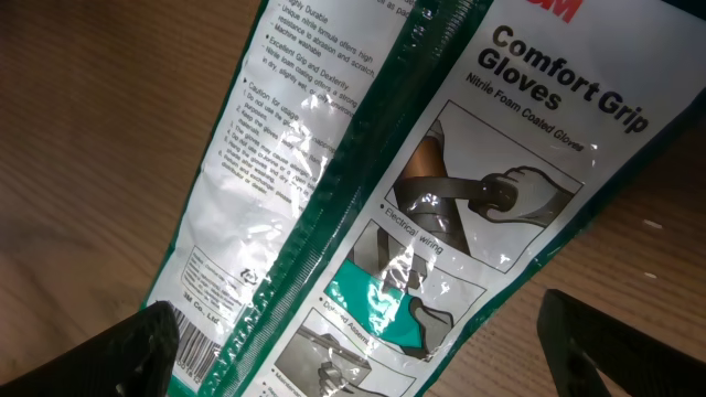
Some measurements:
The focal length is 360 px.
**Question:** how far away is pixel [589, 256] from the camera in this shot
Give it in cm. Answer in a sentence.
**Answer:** Pixel [589, 256] sits about 12cm away.

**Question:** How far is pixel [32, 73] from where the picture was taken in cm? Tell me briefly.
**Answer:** Depth: 19cm.

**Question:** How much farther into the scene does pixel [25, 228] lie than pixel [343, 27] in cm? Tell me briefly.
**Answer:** By about 11cm.

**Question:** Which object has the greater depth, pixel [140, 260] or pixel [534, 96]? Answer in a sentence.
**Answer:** It's pixel [140, 260].

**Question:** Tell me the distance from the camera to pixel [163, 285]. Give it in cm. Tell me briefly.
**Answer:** Approximately 18cm.

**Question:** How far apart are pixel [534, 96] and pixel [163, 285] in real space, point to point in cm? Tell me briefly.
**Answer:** Roughly 18cm in a straight line.

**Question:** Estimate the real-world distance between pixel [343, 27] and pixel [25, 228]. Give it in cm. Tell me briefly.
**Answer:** About 24cm, straight-line.

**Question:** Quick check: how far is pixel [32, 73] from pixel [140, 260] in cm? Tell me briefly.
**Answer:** Best guess: 12cm.

